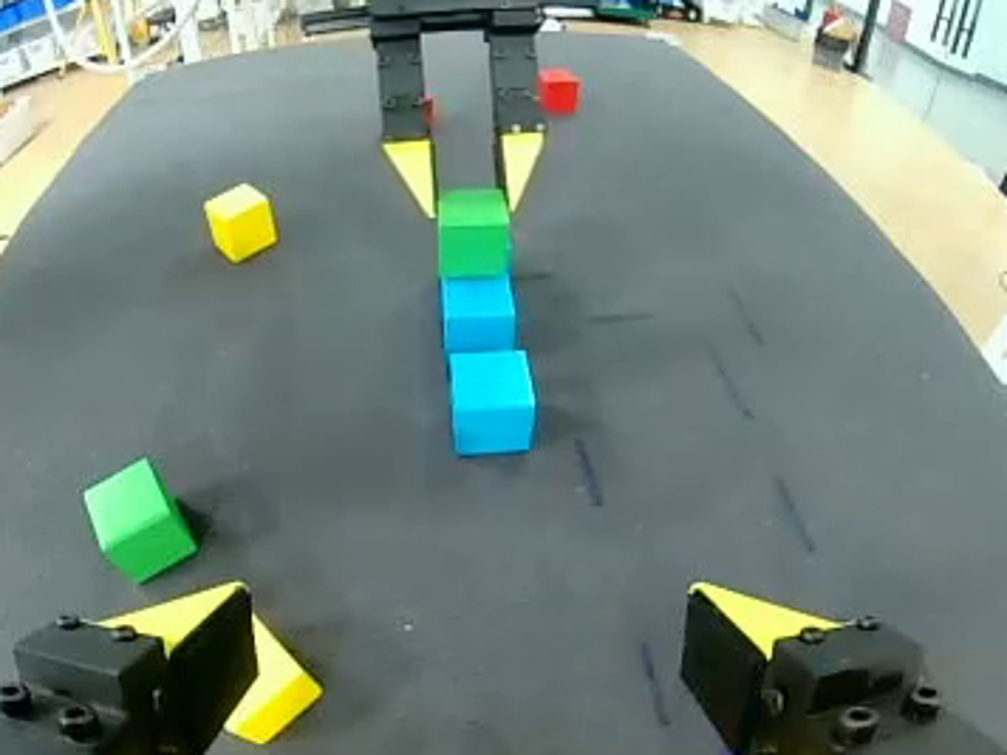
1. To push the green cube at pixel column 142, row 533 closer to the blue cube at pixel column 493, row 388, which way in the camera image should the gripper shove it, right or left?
right
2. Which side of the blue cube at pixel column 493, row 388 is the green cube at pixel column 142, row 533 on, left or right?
left
